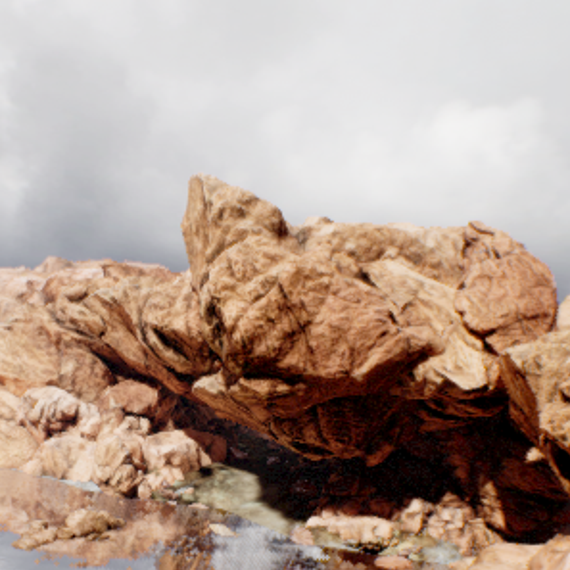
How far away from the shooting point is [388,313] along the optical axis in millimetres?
70093

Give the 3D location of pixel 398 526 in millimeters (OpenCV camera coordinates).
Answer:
(14724, 31430, 79236)

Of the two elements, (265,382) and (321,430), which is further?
(321,430)

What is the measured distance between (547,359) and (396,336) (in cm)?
1411

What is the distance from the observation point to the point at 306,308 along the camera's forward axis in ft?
219

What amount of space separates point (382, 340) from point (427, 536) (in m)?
30.0

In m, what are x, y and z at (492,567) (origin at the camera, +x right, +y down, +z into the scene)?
(15.04, 20.62, 45.06)

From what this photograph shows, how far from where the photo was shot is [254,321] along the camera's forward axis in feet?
217

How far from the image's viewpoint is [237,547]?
6640 cm

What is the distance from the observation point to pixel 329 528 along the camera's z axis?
76.9 meters

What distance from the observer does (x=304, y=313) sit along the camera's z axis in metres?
66.6

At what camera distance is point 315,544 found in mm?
73889

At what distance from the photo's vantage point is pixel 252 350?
219ft

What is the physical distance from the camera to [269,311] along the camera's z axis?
66.6m

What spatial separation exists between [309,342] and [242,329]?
7.22 meters

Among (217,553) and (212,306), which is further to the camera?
(212,306)

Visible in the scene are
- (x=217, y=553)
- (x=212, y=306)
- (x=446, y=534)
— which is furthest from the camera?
(x=446, y=534)

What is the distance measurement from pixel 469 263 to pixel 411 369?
63.4ft

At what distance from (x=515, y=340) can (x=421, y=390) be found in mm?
11880

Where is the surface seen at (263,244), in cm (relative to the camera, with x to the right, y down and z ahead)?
(-271, -412, 7169)

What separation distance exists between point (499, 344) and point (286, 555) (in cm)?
3356

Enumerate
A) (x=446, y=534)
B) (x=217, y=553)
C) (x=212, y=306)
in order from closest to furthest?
(x=217, y=553) → (x=212, y=306) → (x=446, y=534)
